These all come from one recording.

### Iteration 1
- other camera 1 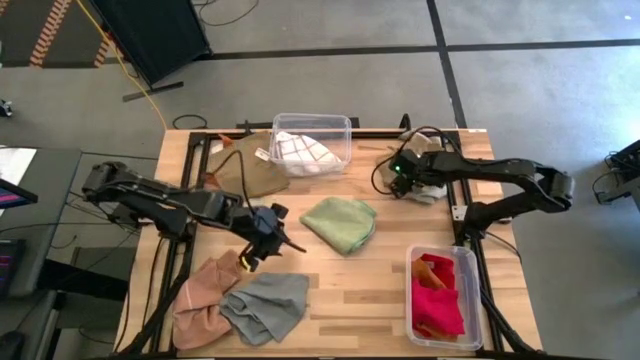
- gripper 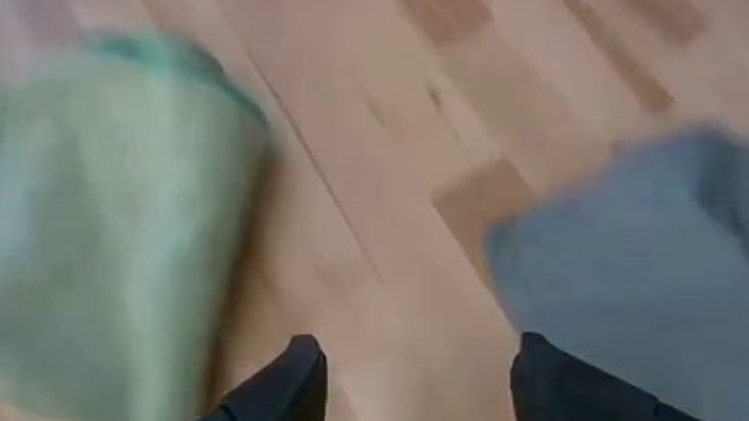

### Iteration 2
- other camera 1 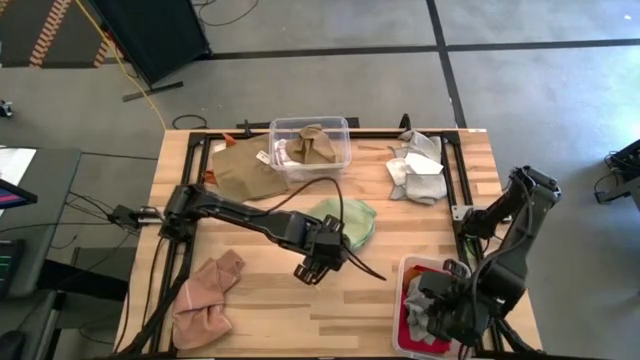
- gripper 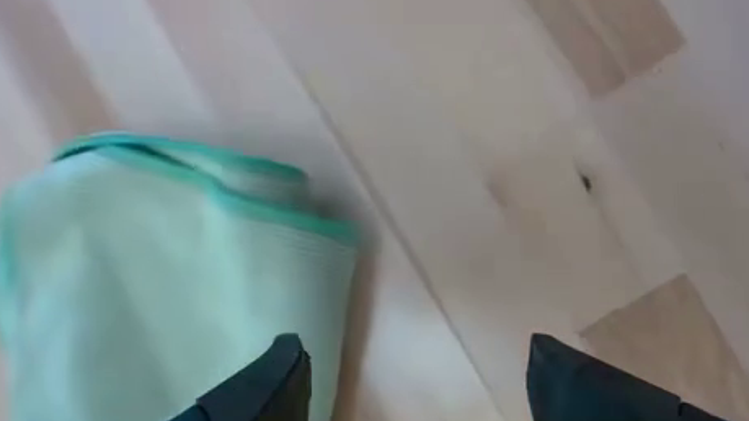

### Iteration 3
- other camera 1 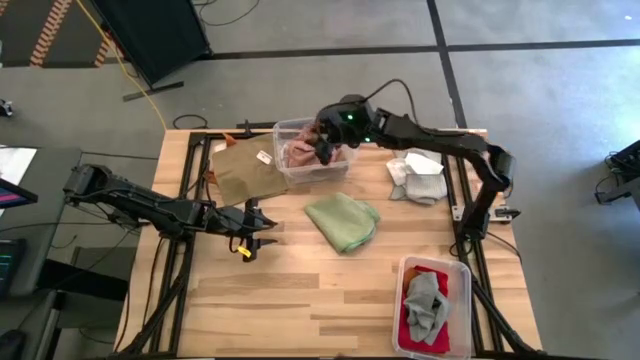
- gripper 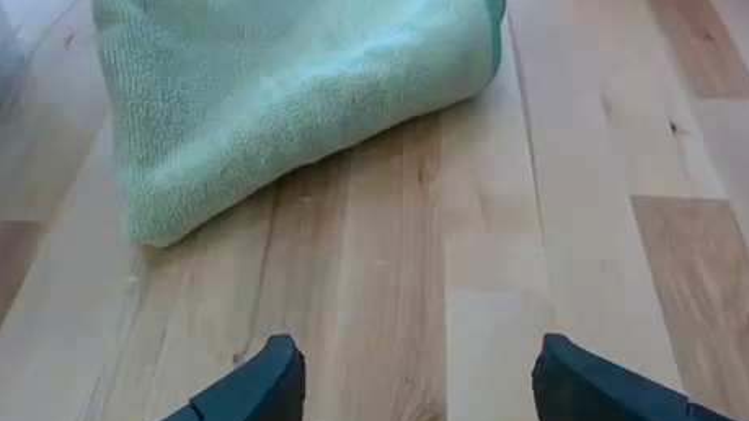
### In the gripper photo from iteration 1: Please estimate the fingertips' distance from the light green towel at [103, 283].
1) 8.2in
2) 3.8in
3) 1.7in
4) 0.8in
1

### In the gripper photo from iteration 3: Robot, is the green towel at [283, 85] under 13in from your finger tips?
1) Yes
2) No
1

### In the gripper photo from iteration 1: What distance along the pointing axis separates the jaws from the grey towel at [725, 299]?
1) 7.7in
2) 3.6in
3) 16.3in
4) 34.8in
2

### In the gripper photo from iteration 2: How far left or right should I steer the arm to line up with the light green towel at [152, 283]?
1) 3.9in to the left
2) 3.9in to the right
1

